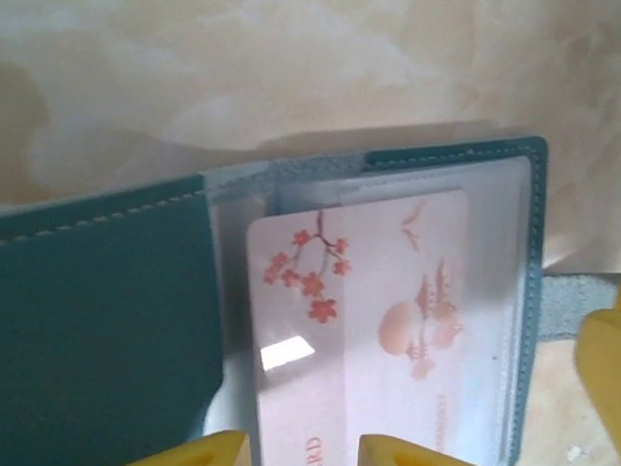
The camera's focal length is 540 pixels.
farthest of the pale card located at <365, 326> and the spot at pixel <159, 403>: the pale card located at <365, 326>
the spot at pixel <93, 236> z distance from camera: 3.1 inches
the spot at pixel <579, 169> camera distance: 6.3 inches
